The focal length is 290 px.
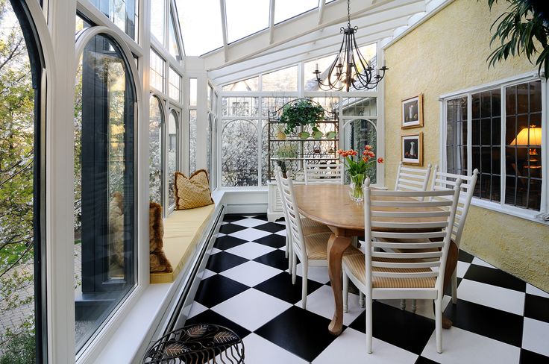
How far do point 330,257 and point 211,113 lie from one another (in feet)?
11.0

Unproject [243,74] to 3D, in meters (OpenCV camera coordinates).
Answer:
(-0.55, -1.90, 5.18)

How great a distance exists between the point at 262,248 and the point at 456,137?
9.07ft

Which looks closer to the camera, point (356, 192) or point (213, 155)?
point (356, 192)

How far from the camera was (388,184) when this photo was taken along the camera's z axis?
5.36 m

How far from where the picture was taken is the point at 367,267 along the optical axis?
1653 mm

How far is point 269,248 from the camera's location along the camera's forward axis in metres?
3.50

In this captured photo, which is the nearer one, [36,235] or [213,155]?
[36,235]

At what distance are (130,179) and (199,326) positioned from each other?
823 millimetres

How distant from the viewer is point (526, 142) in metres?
2.71

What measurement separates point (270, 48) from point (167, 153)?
206cm

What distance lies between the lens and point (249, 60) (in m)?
4.80

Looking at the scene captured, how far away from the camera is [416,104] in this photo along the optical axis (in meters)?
4.39

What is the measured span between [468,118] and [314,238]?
2.44 m

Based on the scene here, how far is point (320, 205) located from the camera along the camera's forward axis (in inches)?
96.1

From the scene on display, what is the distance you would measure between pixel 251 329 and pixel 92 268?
3.57 feet

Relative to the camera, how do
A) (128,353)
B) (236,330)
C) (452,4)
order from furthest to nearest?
(452,4), (236,330), (128,353)

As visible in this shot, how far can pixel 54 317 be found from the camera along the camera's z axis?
0.89 meters

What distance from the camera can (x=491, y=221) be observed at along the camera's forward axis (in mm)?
3090

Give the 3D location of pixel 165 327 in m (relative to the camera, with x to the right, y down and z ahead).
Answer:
(-0.58, 0.77, 1.57)

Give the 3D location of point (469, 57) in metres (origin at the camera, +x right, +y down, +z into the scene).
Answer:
(2.20, -1.41, 3.32)

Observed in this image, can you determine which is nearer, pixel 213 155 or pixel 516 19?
pixel 516 19

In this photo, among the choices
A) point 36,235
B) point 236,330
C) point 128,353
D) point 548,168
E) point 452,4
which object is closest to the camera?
point 36,235
